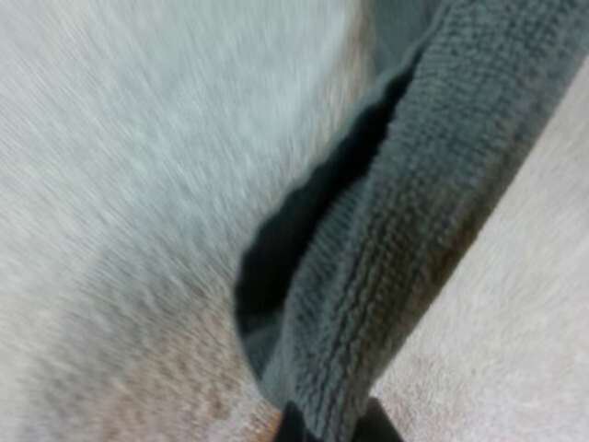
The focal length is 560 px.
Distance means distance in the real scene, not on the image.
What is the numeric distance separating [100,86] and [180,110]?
0.105ft

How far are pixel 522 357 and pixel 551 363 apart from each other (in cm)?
1.3

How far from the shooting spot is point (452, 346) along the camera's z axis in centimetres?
23.7

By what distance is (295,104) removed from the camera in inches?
8.86

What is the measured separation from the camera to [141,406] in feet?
0.763

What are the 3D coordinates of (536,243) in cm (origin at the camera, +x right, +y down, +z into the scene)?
(9.6, 0.5, 23.7)

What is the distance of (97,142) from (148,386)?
10.1cm

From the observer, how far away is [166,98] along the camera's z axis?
8.75 inches

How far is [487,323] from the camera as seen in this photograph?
237mm

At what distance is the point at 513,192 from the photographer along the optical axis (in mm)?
235

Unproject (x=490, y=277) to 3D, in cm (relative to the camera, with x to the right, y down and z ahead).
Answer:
(7.8, 2.0, 23.6)

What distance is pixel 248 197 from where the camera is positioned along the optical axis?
0.747ft

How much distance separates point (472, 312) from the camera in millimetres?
237

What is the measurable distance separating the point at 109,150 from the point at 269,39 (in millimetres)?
77

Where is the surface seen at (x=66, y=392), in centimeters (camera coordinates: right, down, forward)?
(-9.7, 6.6, 23.0)

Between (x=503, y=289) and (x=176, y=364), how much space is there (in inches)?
5.51

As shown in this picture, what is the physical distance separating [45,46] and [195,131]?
0.065 meters

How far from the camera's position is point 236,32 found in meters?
0.220
